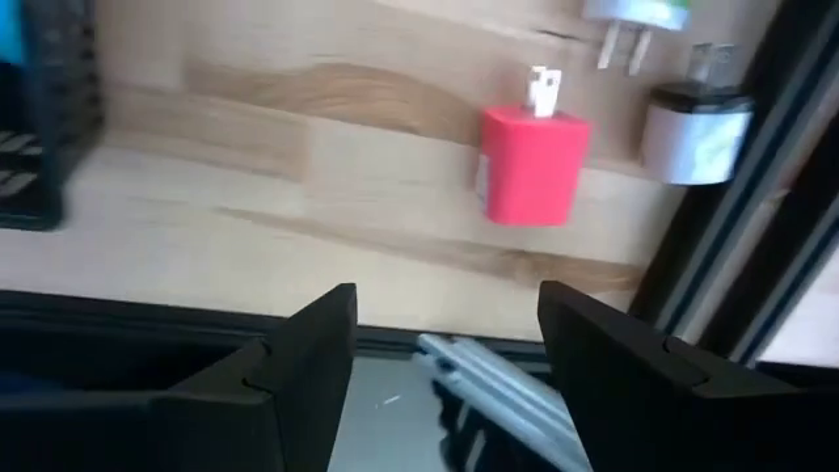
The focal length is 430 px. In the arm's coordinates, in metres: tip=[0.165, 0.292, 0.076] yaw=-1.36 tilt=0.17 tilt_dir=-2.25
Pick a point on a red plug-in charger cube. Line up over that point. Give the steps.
Red plug-in charger cube: pixel (534, 148)
Going straight down, the gripper lands at: (423, 186)
Offset right in the image ≈ 0.037 m
Offset up in the image ≈ 0.023 m
Image right, in the arm's axes = (cos(yaw), sin(yaw)) = (cos(-1.36), sin(-1.36)) = (0.209, -0.978)
Image up, in the arm's axes = (-sin(yaw), cos(yaw)) = (0.978, 0.209)
Move = offset right × image right + offset up × image up = 0.037 × (0.209, -0.978) + 0.023 × (0.978, 0.209) = (0.030, -0.031) m
Target = tip + move = (0.165, 0.292) + (0.030, -0.031) = (0.195, 0.261) m
Distance to move = √(0.030² + (-0.031)²) = 0.043 m
Lined up before the move (within 0.02 m)? 0.043 ≥ 0.02, so no
